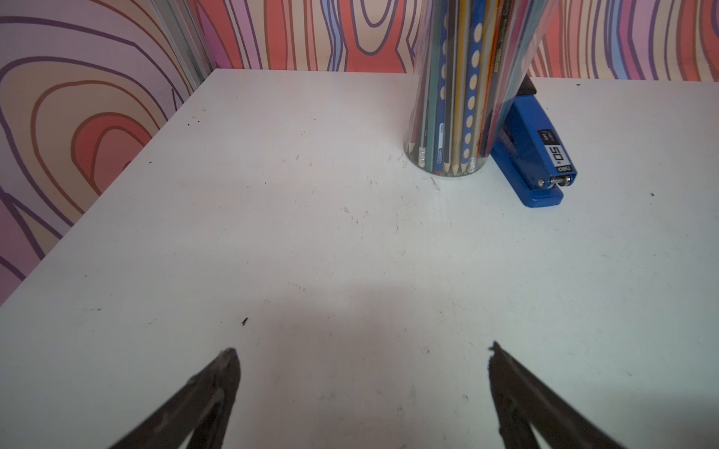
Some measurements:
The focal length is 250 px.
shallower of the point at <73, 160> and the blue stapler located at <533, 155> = The blue stapler located at <533, 155>
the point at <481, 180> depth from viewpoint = 241 mm
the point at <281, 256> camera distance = 194 mm
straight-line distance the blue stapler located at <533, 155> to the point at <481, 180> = 45 mm
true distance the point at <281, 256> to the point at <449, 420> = 145 mm
